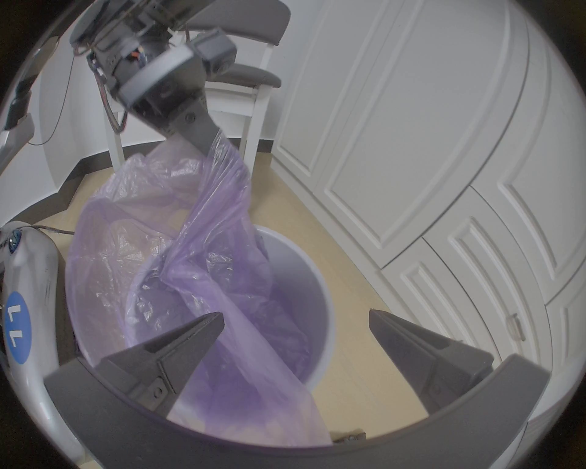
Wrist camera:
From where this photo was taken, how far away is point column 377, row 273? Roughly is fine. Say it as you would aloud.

five hundred nine millimetres

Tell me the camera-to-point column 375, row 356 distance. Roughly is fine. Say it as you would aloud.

three hundred sixty-two millimetres

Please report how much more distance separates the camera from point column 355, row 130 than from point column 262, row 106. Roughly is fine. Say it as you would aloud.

one hundred seventy-one millimetres

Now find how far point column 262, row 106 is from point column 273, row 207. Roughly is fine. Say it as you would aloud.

four hundred twenty-four millimetres

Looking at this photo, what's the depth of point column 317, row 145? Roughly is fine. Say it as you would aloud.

five hundred sixty-eight millimetres

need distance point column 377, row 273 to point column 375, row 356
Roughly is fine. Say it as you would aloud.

two hundred seventy-one millimetres

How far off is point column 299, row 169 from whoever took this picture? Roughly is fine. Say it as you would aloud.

six hundred eighty-eight millimetres

